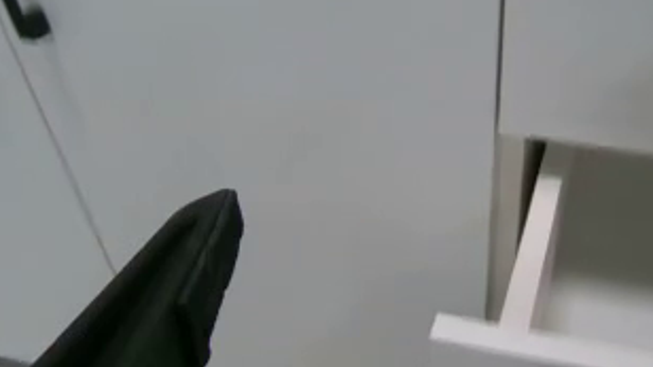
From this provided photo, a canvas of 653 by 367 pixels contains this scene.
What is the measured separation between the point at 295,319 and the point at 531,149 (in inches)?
11.51

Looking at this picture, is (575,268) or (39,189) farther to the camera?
(39,189)

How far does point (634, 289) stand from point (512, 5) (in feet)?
0.957

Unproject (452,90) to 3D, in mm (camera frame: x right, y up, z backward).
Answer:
(86, 63, -473)

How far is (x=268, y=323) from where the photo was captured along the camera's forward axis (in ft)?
2.260

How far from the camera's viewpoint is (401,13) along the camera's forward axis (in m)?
0.458

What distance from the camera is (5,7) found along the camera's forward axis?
553 millimetres

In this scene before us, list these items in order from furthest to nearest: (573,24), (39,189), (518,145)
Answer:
1. (39,189)
2. (518,145)
3. (573,24)

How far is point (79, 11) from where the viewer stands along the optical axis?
1.832ft

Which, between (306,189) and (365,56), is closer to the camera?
(365,56)

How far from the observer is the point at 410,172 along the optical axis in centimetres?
52.5

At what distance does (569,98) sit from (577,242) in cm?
21.9

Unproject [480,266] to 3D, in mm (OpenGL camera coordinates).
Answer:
(124, -67, -550)

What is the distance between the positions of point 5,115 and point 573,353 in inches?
20.63

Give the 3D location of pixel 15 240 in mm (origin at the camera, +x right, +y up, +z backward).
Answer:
(-302, -60, -755)

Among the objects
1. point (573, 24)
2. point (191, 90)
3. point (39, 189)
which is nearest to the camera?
point (573, 24)

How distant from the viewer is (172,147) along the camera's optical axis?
600 mm

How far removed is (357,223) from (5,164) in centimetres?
33.3

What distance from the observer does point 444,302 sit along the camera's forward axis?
0.587 m

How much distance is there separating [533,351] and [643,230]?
350 mm

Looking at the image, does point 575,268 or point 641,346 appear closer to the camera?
point 641,346

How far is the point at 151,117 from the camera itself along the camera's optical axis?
59.1 centimetres

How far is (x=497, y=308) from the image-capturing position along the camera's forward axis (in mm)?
569
